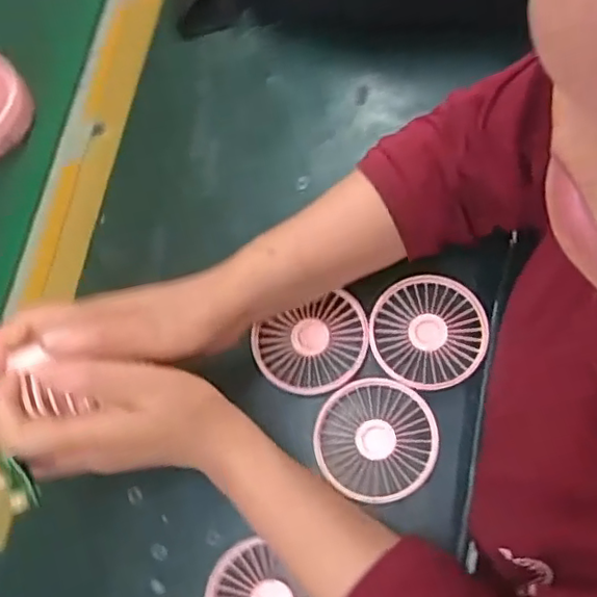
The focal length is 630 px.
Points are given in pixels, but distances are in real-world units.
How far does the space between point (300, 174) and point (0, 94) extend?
0.270m

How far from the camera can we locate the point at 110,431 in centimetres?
36.1

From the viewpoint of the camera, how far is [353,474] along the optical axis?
1.473 ft

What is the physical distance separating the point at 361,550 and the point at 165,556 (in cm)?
16.1

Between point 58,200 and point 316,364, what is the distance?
0.909ft

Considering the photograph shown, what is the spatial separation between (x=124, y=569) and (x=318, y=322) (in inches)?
8.98

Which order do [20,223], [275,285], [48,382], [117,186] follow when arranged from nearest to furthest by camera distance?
[48,382], [275,285], [117,186], [20,223]

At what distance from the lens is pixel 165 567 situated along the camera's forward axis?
450mm

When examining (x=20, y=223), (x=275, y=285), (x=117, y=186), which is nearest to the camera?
(x=275, y=285)

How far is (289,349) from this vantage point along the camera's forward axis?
1.605ft

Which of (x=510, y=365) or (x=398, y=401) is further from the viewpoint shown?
(x=398, y=401)

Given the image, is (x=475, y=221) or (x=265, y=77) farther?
(x=265, y=77)

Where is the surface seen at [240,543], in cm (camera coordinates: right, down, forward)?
(-4.1, 17.4, 44.4)

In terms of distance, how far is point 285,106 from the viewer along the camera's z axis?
0.570m

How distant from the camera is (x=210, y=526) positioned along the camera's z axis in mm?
453

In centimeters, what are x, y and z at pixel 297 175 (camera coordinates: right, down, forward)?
(0.0, -10.5, 55.1)

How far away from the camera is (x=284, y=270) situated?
41.0 cm

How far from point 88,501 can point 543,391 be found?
344mm

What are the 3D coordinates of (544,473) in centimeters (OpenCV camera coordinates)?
(11.0, 7.8, 27.2)

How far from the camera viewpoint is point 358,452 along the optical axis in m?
0.455

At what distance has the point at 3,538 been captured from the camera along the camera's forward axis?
0.470 m

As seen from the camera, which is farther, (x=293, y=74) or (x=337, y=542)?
(x=293, y=74)

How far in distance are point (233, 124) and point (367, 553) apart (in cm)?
37.7
